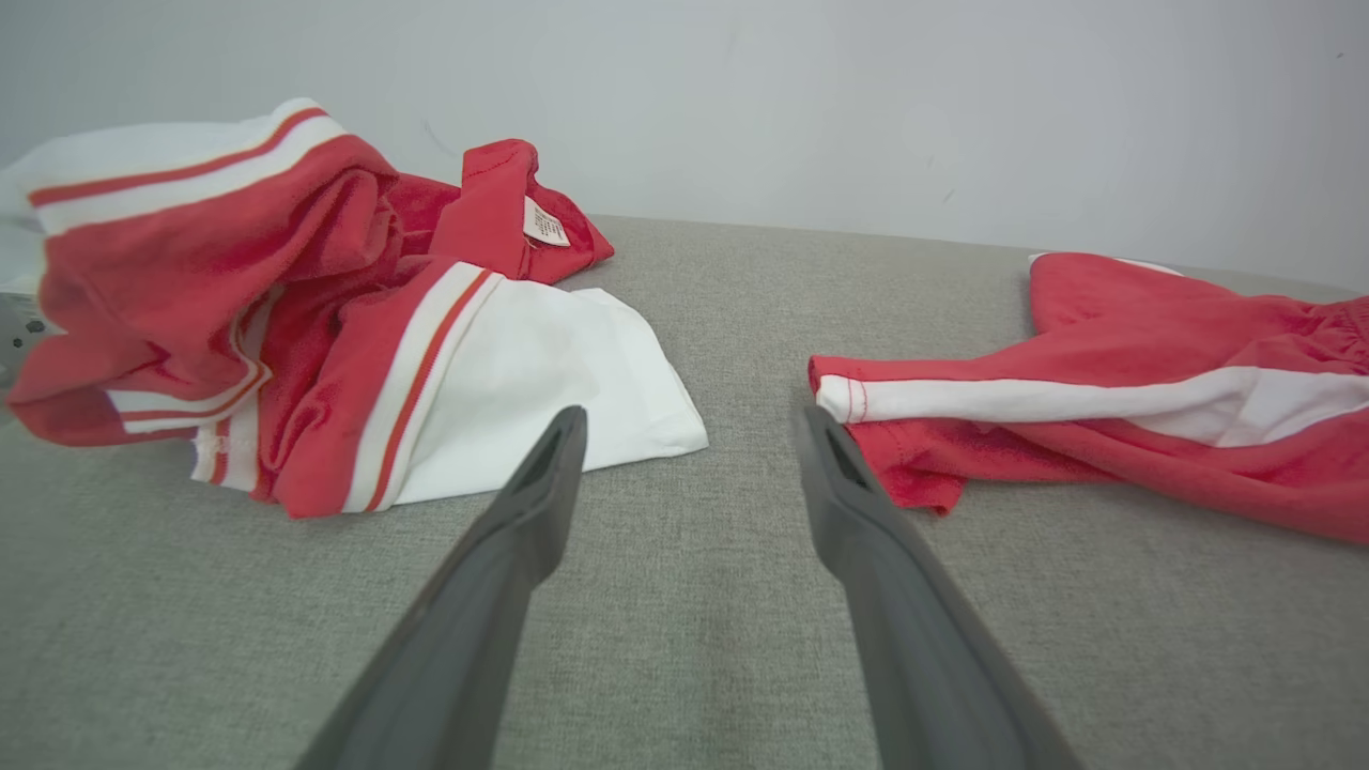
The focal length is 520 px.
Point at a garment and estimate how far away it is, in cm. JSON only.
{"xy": [254, 268], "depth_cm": 14.0}
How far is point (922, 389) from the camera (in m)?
0.191
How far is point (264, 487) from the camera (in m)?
0.168
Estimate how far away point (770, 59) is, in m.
0.514
